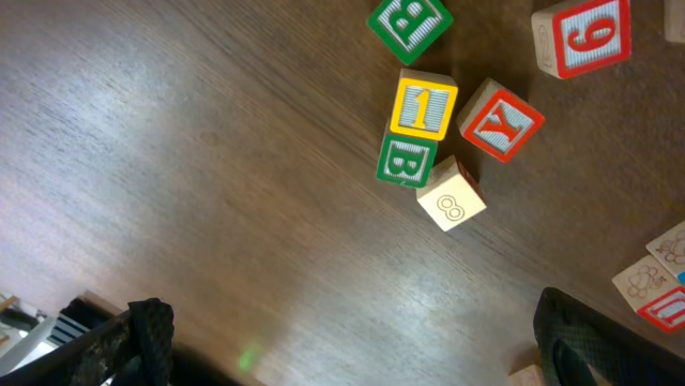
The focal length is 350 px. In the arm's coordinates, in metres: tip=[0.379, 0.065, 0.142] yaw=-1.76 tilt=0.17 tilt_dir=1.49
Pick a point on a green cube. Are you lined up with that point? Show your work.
Green cube: at (408, 151)
Where the gripper would land: (376, 157)
Gap right in the image ≈ 0.018 m
Gap up in the image ≈ 0.006 m
Image right, in the arm's axes = (cos(yaw), sin(yaw)) = (cos(-1.76), sin(-1.76)) = (-0.188, -0.982)
Image up, in the arm's axes = (-sin(yaw), cos(yaw)) = (0.982, -0.188)
Move = gap right × image right + gap up × image up = 0.018 × (-0.188, -0.982) + 0.006 × (0.982, -0.188) = (0.003, -0.019) m
Goal = tip + move = (0.379, 0.065) + (0.003, -0.019) = (0.382, 0.046) m
Length of the move = √(0.003² + (-0.019)²) = 0.019 m
Lined up (within 0.02 m)? 0.019 < 0.02, so yes
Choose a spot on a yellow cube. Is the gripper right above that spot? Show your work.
Yellow cube: at (426, 90)
Where the gripper would land: (376, 157)
Gap right in the image ≈ 0.024 m
Gap up in the image ≈ 0.039 m
Image right, in the arm's axes = (cos(yaw), sin(yaw)) = (cos(-1.76), sin(-1.76)) = (-0.188, -0.982)
Image up, in the arm's axes = (-sin(yaw), cos(yaw)) = (0.982, -0.188)
Move = gap right × image right + gap up × image up = 0.024 × (-0.188, -0.982) + 0.039 × (0.982, -0.188) = (0.034, -0.031) m
Goal = tip + move = (0.379, 0.065) + (0.034, -0.031) = (0.413, 0.034) m
Length of the move = √(0.034² + (-0.031)²) = 0.046 m
Lined up (within 0.02 m)? 0.046 ≥ 0.02, so no
